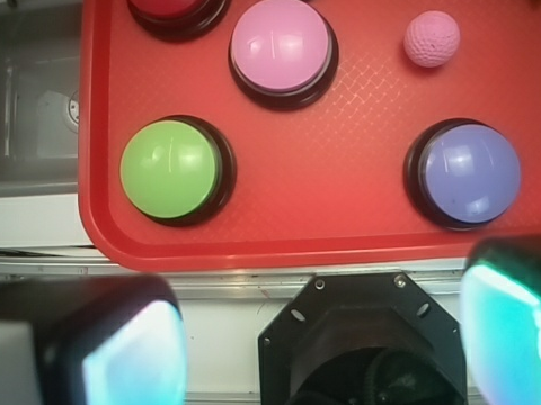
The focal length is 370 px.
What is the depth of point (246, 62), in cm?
28.6
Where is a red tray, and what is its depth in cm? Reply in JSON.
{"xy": [345, 217], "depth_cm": 31.0}
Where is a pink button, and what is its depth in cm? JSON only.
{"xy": [280, 46], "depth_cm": 28.5}
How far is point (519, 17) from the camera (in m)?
0.326
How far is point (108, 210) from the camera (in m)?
0.309
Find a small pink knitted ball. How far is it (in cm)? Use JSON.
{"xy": [432, 39], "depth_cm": 29.8}
